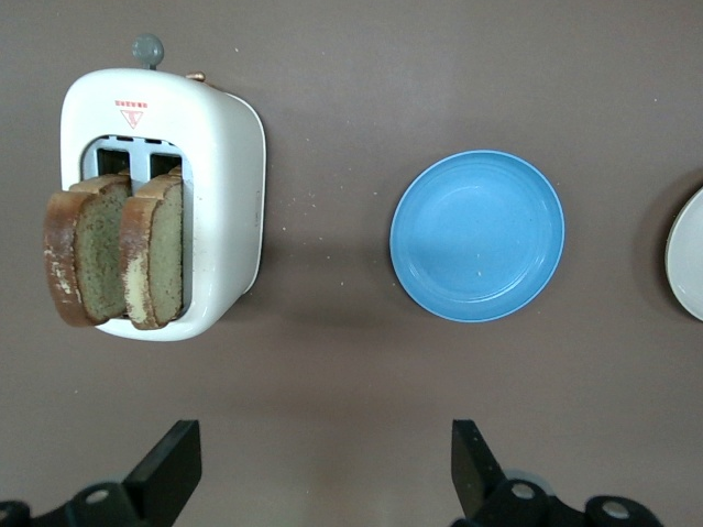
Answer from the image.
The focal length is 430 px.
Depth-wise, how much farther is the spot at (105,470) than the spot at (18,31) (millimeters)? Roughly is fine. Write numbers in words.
One hundred thirty millimetres.
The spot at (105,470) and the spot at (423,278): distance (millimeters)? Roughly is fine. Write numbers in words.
Five hundred eleven millimetres.
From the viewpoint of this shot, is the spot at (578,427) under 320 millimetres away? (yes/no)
No.
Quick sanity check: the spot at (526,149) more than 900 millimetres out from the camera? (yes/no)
No.
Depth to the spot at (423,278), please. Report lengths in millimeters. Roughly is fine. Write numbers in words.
Five hundred eight millimetres.
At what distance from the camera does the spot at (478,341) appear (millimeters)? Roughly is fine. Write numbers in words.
Five hundred thirty-six millimetres.
